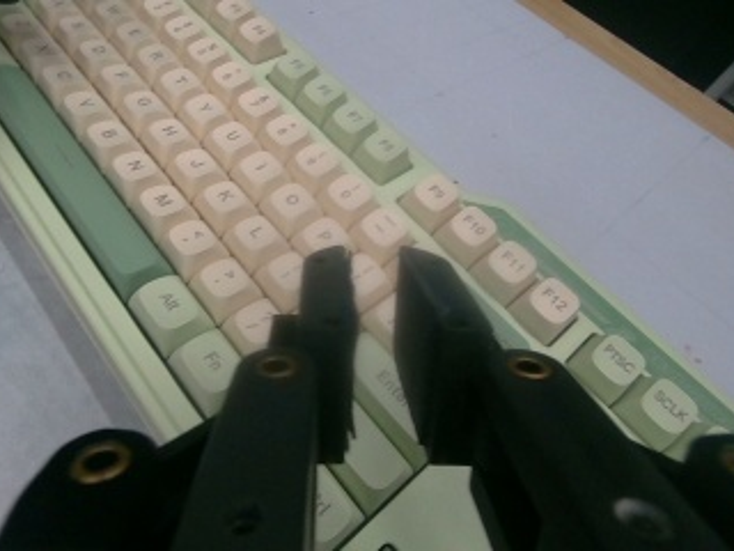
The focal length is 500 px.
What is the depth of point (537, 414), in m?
0.063
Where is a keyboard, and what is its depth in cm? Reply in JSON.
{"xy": [189, 159], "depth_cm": 18.2}
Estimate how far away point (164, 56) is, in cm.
21.0
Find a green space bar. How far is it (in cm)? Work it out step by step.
Pixel: (131, 262)
Edges: (51, 192), (90, 164)
Size in pixels = √((90 - 51)² + (192 - 164)²) = 48 px
Physical size ≈ 1.6 cm
Distance = focal length × physical size / size in pixels = 500 × 1.6 / 48 = 16.7 cm
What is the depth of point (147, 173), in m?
0.176
